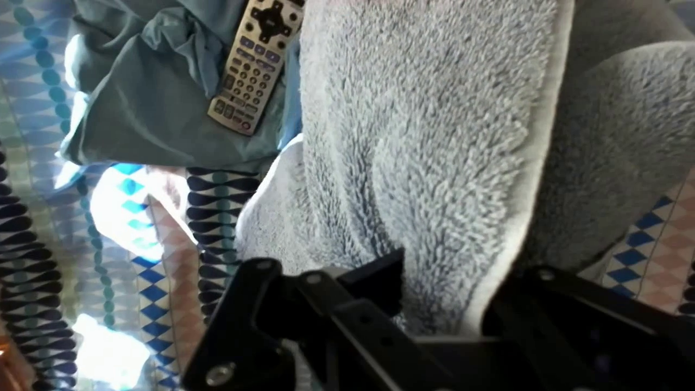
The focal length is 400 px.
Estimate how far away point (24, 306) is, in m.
0.563
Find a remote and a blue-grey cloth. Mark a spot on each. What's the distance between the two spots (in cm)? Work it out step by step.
Remote: pixel (255, 70), depth ≈ 40.1 cm
Blue-grey cloth: pixel (146, 114), depth ≈ 40.5 cm
Gap in the image plane ≈ 11.9 cm
Depth gap = 40.5 − 40.1 = 0.4 cm
Straight-line distance = √(gap in the image plane² + depth gap²) = √(11.9² + 0.4²) = 11.9 cm
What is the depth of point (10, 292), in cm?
55.2
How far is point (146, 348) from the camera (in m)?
0.569
